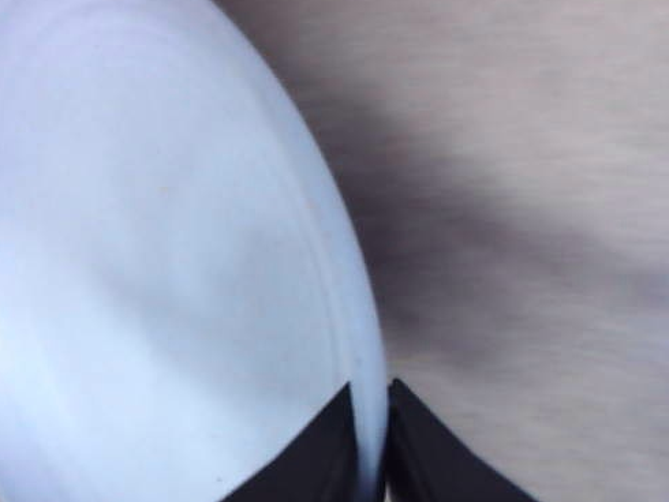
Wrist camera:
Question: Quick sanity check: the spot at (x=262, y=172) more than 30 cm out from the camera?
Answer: No

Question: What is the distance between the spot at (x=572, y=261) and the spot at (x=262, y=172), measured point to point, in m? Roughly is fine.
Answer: About 0.09 m.

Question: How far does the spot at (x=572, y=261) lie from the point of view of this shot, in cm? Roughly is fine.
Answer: Looks like 18 cm.

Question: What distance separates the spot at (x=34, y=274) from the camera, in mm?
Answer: Around 210 mm.

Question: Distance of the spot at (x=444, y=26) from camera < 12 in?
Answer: Yes

